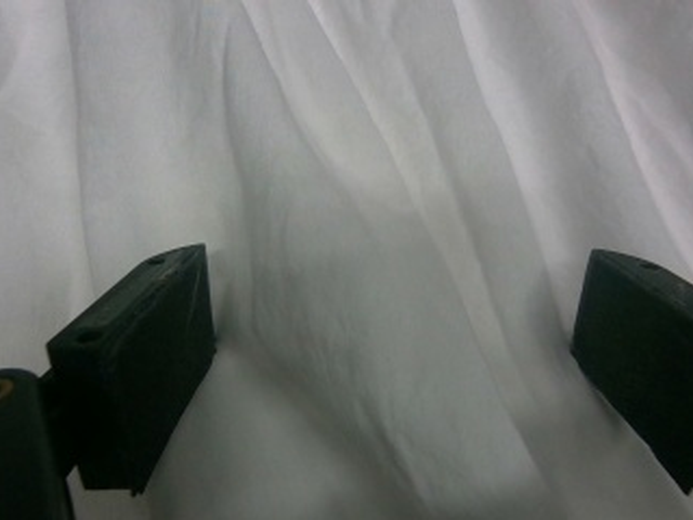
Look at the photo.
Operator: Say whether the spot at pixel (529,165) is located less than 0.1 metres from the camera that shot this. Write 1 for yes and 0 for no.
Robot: 0
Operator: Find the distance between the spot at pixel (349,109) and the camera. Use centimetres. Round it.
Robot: Around 15 centimetres.
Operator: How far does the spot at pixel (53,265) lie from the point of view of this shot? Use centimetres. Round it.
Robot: Around 13 centimetres.
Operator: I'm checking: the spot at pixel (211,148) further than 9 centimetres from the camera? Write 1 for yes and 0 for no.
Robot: 1
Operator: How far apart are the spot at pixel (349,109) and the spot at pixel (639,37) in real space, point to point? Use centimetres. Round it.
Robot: Around 11 centimetres.
